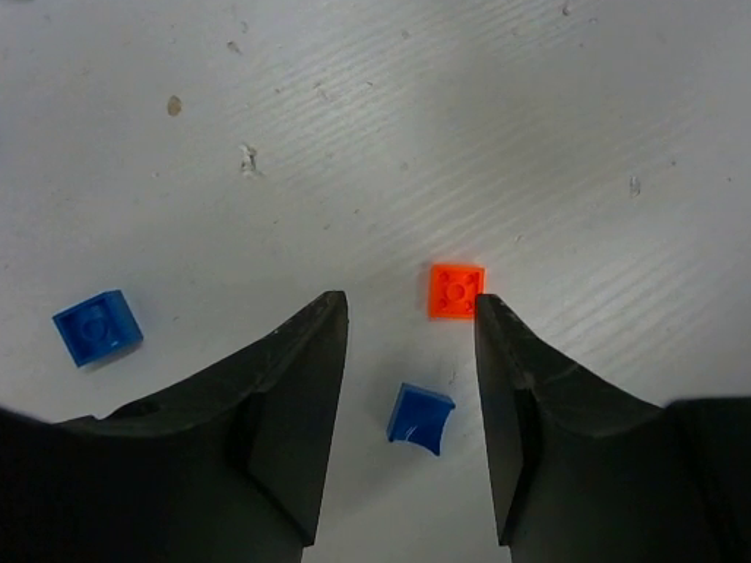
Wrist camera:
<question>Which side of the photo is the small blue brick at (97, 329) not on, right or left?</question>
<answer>right</answer>
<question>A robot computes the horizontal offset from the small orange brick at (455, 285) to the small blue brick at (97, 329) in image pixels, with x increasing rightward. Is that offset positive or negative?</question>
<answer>negative</answer>
